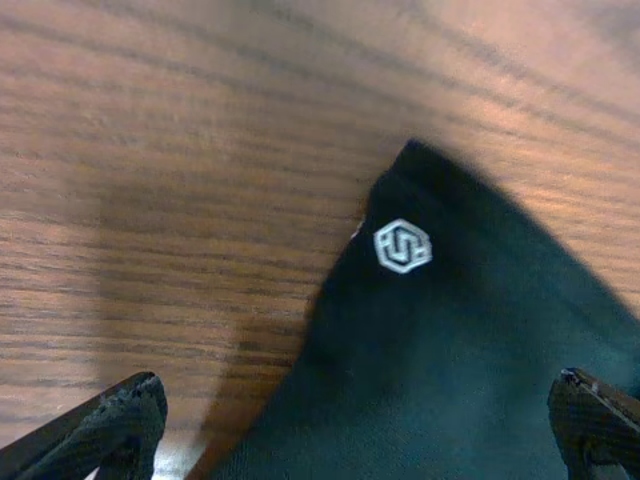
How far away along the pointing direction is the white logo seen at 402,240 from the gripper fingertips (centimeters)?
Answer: About 6.8 centimeters.
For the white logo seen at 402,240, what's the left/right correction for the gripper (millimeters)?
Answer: Right: 16 millimeters.
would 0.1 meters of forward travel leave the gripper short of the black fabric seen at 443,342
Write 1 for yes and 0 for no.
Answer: 0
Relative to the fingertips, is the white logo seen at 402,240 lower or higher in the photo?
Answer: Higher.
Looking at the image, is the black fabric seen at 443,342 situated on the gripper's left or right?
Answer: Right.
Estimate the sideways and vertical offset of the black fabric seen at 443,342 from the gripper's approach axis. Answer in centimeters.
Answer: Right: 3.1 centimeters / down: 2.8 centimeters.
